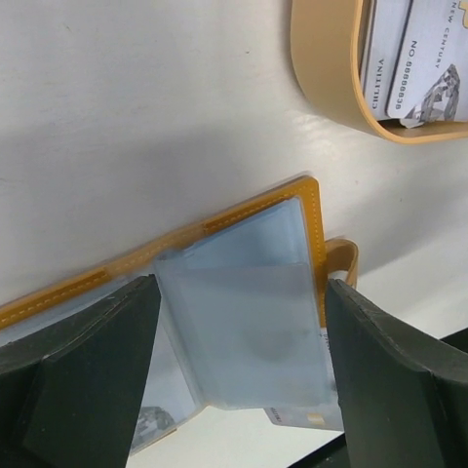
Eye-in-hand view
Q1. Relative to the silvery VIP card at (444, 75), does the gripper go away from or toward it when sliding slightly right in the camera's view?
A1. Toward.

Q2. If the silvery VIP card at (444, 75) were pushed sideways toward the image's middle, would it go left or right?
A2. Left.

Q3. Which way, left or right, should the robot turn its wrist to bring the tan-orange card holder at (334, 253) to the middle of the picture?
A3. Right.

